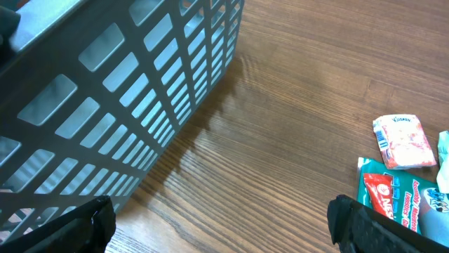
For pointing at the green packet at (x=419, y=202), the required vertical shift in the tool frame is down.
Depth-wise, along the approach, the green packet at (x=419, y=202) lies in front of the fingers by 0.147 m.
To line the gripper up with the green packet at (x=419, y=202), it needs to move 0.251 m right.
